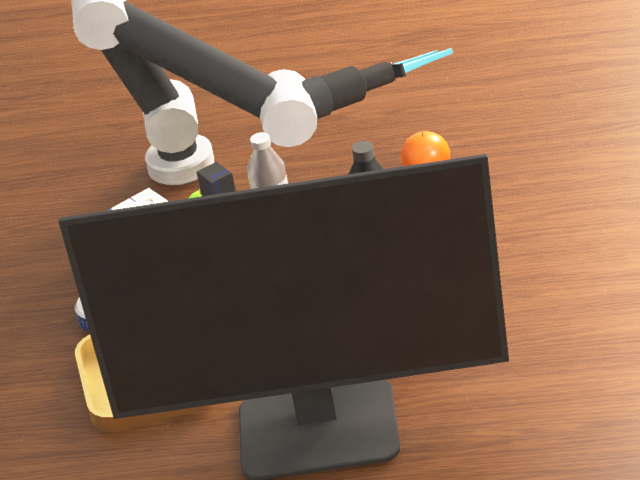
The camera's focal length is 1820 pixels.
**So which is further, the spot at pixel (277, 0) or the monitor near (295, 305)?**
the spot at pixel (277, 0)

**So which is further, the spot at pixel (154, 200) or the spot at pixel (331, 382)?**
the spot at pixel (154, 200)

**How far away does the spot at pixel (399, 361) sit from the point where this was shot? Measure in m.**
2.48 metres

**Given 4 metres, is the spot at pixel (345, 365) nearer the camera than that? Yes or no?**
yes

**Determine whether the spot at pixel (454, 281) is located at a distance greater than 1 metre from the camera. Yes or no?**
yes

